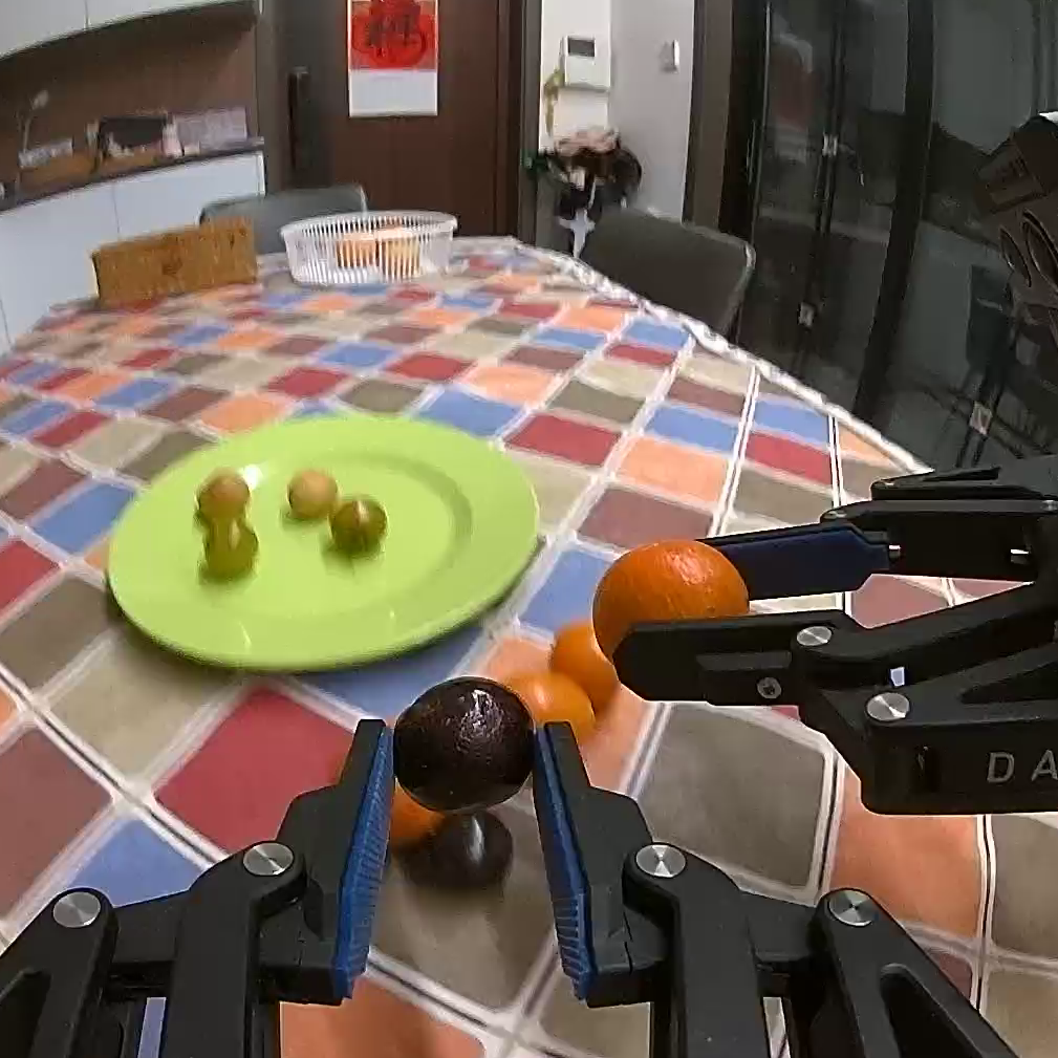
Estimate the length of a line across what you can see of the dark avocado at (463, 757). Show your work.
Actual size ≈ 2.7 cm
Opposite edges: (463, 677), (463, 814)
Size in the image = 814 - 677 = 137 px
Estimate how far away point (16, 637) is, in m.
0.269
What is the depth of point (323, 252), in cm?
78.1
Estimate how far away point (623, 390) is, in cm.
50.5
